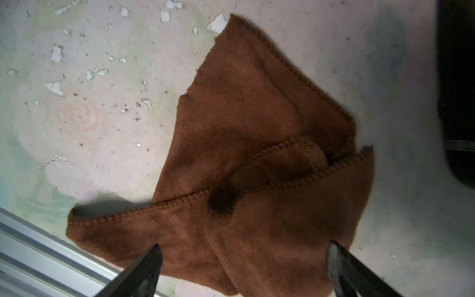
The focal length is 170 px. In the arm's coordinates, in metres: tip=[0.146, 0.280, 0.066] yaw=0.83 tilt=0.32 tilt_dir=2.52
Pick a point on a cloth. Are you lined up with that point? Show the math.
Cloth: at (257, 154)
Going straight down, the gripper lands at: (242, 205)
Error right in the image ≈ 0.011 m
Error up in the image ≈ 0.044 m
Image right, in the arm's axes = (cos(yaw), sin(yaw)) = (cos(0.83), sin(0.83)) = (0.675, 0.738)
Image up, in the arm's axes = (-sin(yaw), cos(yaw)) = (-0.738, 0.675)
Move = error right · image right + error up · image up = 0.011 · (0.675, 0.738) + 0.044 · (-0.738, 0.675) = (-0.025, 0.038) m
Target = tip + move = (0.146, 0.280) + (-0.025, 0.038) = (0.121, 0.318) m
Length of the move = √((-0.025)² + 0.038²) = 0.045 m
Lined up (within 0.02 m)? 0.045 ≥ 0.02, so no
